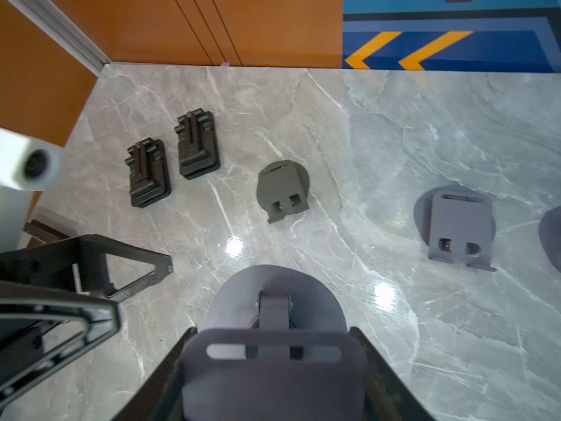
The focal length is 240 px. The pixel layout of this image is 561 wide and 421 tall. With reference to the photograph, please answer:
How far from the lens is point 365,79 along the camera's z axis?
0.39m

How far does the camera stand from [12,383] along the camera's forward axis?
10.7 cm

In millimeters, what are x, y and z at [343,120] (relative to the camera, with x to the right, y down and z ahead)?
(99, -134, 377)

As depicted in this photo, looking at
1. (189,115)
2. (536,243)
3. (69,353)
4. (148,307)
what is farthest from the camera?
(189,115)

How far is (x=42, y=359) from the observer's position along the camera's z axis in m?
0.11

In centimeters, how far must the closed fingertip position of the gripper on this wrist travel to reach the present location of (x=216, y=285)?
28.0

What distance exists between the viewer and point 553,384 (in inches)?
9.67

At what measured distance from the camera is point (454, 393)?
26.1 centimetres

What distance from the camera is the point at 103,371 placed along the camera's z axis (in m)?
0.36

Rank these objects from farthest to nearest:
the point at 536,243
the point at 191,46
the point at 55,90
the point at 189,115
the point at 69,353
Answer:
the point at 55,90
the point at 191,46
the point at 189,115
the point at 536,243
the point at 69,353

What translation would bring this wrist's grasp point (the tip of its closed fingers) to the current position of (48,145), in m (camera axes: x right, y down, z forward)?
(-0.166, -0.092, 0.069)

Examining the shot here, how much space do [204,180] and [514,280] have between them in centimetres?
43.6

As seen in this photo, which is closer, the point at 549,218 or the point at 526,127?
the point at 549,218

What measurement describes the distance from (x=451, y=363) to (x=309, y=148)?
30.7cm

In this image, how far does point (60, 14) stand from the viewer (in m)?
0.49

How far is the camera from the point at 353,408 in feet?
0.23

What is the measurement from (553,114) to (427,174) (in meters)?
0.16

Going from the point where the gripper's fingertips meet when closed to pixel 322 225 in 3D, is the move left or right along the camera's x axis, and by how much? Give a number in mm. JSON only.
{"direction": "right", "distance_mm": 61}

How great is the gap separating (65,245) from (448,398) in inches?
15.62

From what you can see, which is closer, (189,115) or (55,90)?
(189,115)

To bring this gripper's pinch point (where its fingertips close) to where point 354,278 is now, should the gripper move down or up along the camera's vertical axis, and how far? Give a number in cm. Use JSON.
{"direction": "down", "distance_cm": 3.4}

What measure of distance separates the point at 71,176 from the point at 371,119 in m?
0.61

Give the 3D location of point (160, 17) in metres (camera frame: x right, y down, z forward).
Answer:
(-0.226, -0.336, 0.427)

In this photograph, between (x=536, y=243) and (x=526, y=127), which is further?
(x=526, y=127)

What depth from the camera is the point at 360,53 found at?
383 mm

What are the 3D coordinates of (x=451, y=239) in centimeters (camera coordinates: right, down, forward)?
(19.9, 3.1, 28.3)

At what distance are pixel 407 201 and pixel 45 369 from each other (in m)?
0.36
